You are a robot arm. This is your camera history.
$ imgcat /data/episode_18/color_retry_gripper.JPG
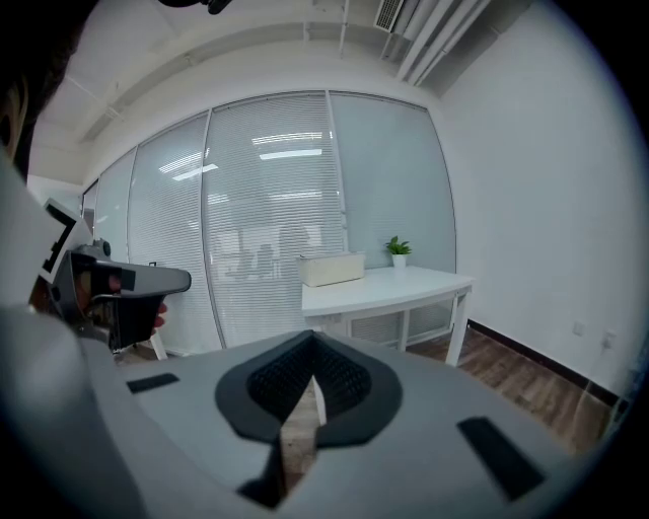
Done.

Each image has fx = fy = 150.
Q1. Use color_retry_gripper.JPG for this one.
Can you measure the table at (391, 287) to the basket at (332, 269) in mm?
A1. Approximately 286 millimetres

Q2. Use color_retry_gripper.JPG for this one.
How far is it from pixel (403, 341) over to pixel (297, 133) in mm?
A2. Approximately 1871 millimetres

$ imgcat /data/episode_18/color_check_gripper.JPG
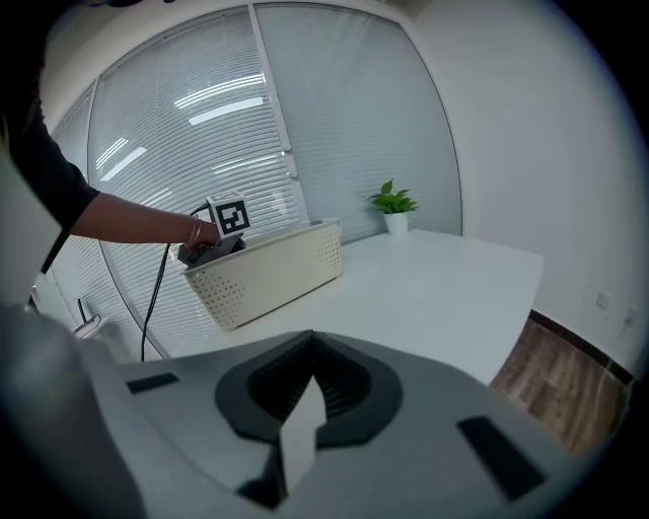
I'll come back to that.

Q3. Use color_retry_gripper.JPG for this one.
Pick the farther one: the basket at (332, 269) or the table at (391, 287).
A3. The basket

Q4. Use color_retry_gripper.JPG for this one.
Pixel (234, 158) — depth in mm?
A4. Approximately 979 millimetres

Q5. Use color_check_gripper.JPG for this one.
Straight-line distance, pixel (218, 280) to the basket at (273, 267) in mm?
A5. Approximately 100 millimetres

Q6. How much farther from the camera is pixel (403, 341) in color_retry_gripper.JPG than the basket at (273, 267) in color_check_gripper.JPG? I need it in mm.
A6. 808 millimetres

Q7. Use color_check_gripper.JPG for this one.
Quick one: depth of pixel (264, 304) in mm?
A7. Approximately 288 millimetres

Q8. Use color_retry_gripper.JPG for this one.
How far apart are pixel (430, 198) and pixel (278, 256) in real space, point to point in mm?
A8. Approximately 1338 millimetres

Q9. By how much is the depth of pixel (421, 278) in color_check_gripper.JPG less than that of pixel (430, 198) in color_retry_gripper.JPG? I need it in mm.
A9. 809 millimetres

